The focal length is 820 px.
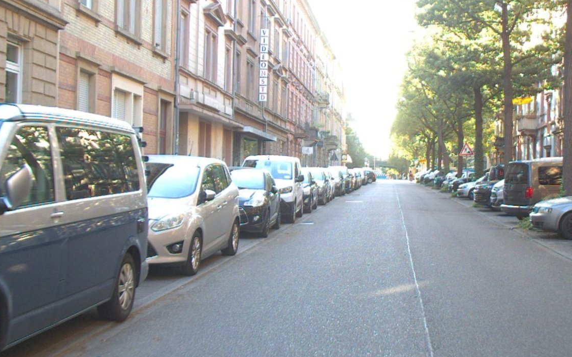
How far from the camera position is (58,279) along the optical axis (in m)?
6.37

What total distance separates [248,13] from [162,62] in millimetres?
17543

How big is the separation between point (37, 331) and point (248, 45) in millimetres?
40373

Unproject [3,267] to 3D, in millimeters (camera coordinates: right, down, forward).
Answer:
(-1865, 561, 5527)

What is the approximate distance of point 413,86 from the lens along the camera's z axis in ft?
231

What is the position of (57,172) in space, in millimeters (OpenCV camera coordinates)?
(-1787, -48, 6507)

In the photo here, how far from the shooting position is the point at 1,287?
5520 mm

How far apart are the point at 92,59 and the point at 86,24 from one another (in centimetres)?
89

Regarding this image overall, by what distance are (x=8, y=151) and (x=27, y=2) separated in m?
12.9

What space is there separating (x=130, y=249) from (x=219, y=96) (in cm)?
3030

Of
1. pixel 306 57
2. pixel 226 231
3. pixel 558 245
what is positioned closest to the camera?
pixel 226 231

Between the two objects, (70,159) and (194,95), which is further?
(194,95)

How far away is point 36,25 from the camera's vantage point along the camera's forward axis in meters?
18.5

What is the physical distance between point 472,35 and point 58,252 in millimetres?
41092

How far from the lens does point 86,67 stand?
71.1 ft

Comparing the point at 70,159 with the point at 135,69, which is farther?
the point at 135,69

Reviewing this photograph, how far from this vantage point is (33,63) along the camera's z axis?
1840 centimetres

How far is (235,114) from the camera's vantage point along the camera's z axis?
42532 millimetres

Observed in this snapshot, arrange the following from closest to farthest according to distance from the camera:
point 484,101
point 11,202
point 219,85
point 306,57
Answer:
point 11,202 < point 219,85 < point 484,101 < point 306,57

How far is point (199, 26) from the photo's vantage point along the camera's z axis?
1340 inches

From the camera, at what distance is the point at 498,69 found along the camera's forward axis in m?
40.1

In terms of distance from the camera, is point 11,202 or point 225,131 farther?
point 225,131

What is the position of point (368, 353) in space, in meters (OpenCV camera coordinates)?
(0.70, 1.40, 6.90)
